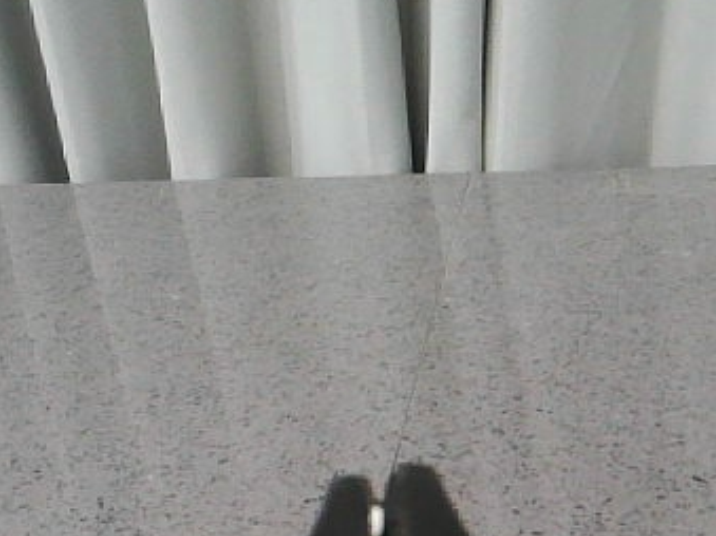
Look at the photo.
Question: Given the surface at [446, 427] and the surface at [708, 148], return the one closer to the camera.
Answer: The surface at [446, 427].

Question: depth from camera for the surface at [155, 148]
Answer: Approx. 84.4 cm.

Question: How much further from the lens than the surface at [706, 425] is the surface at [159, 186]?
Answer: Approx. 35.2 cm.

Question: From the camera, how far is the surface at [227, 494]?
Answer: Approx. 43.5 cm.

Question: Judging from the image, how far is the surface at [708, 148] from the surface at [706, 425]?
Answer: Approx. 33.7 cm.

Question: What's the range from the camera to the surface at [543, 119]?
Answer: Approx. 72.7 cm.

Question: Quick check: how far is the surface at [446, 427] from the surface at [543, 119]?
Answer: Approx. 33.0 cm.

